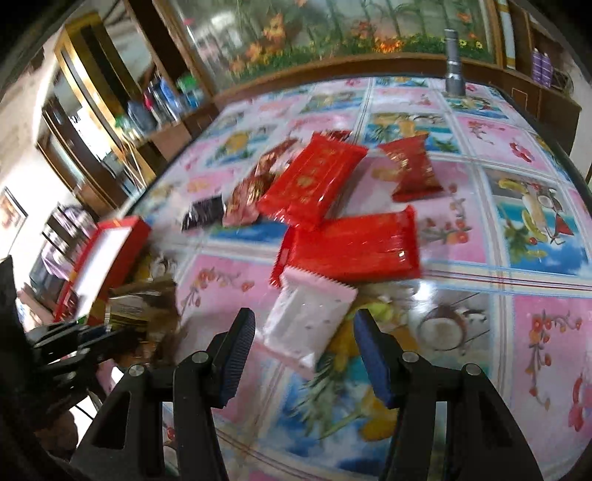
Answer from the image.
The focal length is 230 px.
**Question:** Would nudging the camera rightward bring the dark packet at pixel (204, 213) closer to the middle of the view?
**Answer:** no

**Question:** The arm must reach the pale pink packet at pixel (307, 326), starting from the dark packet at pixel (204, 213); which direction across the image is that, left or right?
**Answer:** right

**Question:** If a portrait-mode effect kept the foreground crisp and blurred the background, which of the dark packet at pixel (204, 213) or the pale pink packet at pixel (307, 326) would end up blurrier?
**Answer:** the dark packet

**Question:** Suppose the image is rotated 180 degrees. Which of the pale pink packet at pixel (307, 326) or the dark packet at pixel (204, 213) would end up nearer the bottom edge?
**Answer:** the dark packet

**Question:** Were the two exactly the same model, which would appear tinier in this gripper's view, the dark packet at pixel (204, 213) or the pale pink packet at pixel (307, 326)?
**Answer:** the dark packet

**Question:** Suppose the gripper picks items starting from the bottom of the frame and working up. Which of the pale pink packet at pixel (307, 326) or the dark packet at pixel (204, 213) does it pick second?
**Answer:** the dark packet

